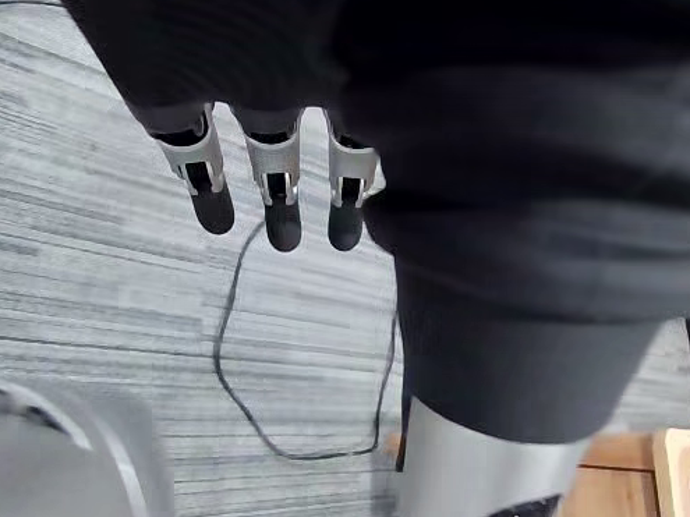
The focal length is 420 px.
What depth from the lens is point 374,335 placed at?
28.68 inches

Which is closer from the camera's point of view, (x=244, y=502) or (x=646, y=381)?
(x=244, y=502)

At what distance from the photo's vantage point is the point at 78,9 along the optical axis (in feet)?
0.227

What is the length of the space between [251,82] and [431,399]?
0.213 feet

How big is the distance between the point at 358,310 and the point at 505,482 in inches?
25.97

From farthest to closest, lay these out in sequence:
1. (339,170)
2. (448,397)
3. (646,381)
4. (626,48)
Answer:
(646,381)
(339,170)
(448,397)
(626,48)

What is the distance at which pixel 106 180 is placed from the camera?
1.863ft

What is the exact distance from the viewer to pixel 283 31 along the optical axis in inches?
2.54

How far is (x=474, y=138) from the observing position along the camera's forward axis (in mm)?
53

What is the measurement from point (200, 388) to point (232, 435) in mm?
77

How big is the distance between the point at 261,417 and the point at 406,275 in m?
0.571

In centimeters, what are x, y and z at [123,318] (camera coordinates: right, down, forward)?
(-27.1, 7.5, 52.6)

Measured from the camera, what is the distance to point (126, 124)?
23.78 inches

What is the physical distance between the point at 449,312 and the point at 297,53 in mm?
46

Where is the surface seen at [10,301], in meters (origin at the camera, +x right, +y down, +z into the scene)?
(-0.365, 0.049, 0.477)

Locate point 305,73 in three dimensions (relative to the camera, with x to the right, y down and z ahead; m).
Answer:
(-0.006, -0.030, 0.072)

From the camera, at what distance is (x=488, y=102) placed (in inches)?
2.04

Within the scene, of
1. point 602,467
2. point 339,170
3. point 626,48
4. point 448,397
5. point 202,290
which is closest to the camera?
point 626,48

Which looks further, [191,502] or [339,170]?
[191,502]

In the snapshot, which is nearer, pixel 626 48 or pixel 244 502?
pixel 626 48

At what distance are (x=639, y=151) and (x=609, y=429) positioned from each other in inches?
48.32

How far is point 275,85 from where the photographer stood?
81 millimetres

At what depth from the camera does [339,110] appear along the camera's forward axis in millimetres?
71
